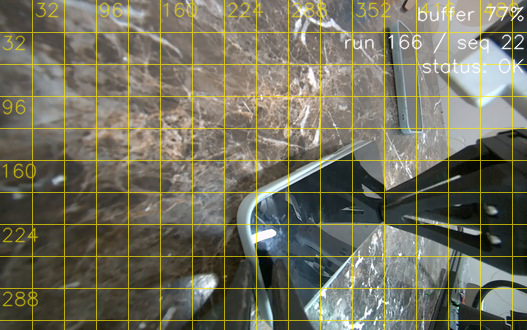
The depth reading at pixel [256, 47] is 11 cm.
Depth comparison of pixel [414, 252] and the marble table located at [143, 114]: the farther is pixel [414, 252].
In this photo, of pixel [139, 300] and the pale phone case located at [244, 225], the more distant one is the pale phone case located at [244, 225].
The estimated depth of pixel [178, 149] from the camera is 8 cm.
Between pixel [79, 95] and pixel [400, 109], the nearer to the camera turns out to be pixel [79, 95].
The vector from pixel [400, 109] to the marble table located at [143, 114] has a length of 31 cm.
